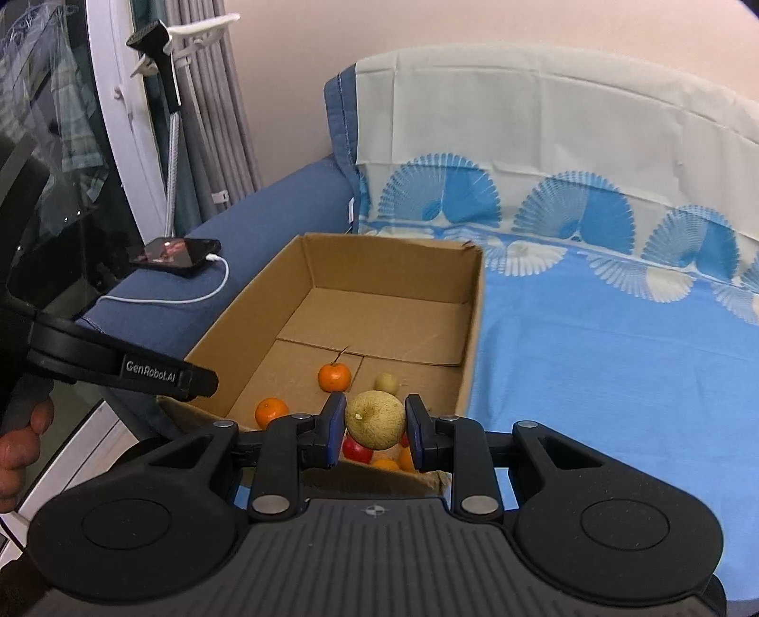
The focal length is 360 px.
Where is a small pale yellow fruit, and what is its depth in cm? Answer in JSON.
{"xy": [375, 416], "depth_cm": 12.7}
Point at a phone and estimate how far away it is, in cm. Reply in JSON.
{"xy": [178, 256], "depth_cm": 44.7}
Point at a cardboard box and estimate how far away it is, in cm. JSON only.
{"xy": [402, 303], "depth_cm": 54.7}
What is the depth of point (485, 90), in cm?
58.2
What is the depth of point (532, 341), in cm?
48.5
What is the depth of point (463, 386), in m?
0.281
